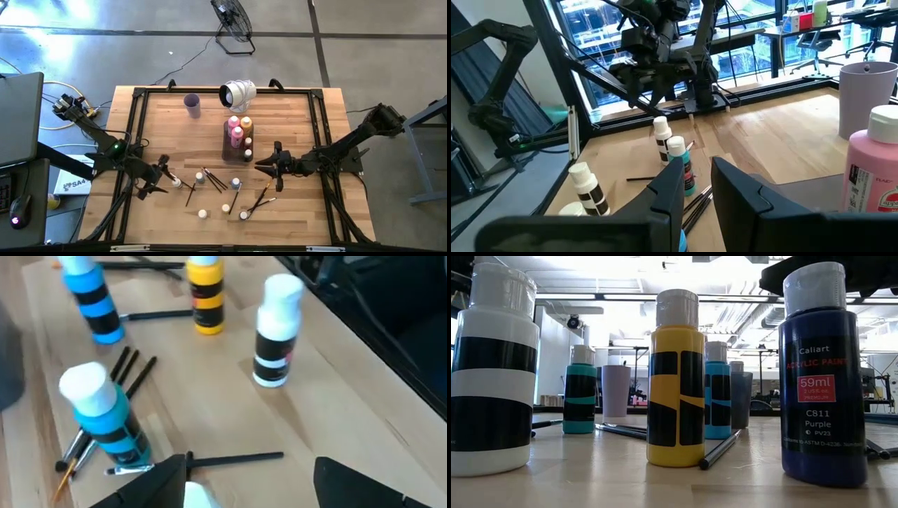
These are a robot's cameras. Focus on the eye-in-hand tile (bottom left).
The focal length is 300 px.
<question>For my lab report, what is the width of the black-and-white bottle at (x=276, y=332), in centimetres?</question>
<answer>3.3</answer>
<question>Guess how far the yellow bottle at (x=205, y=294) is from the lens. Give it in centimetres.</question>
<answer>27.8</answer>
